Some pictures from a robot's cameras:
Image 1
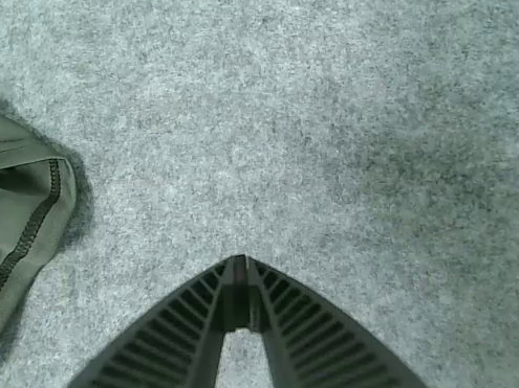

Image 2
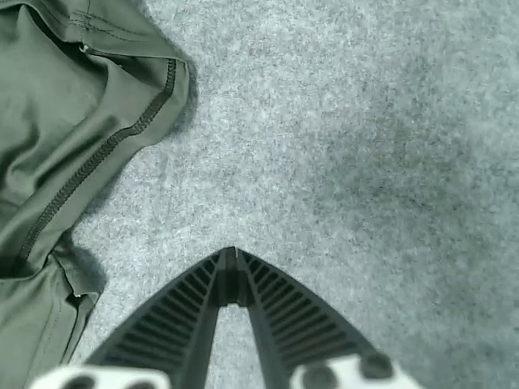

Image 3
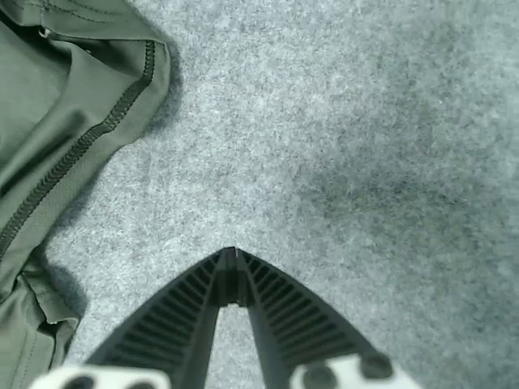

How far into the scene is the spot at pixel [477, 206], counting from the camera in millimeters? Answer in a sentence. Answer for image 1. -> I'd estimate 230 mm.
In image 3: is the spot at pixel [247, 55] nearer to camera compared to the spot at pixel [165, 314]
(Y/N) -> N
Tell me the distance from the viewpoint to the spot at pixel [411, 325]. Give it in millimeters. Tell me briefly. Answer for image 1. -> About 228 mm from the camera.
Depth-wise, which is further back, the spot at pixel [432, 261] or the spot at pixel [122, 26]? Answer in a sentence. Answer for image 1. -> The farther one is the spot at pixel [122, 26].
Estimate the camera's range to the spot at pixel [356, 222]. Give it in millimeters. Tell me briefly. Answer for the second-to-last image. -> Somewhere near 224 mm.
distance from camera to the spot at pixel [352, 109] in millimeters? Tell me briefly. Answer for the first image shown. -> Close to 244 mm.
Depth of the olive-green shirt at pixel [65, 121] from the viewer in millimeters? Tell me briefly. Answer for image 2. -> Looks like 216 mm.
